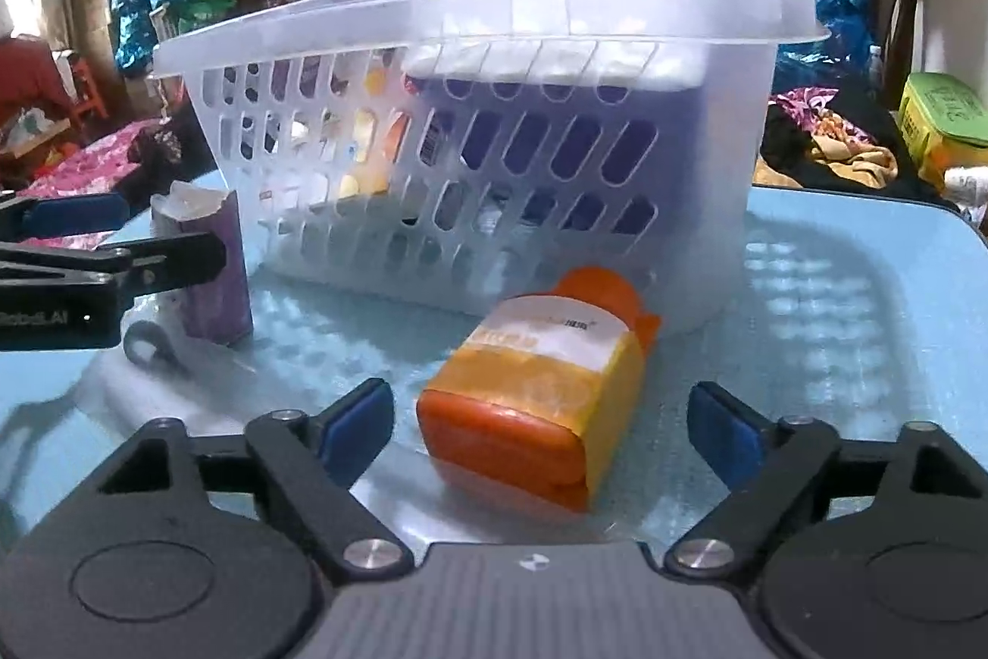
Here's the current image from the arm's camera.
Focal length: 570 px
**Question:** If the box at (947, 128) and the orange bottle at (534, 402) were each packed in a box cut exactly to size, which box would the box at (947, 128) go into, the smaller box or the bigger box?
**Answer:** the bigger box

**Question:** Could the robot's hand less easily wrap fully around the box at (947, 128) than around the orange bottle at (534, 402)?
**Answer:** yes

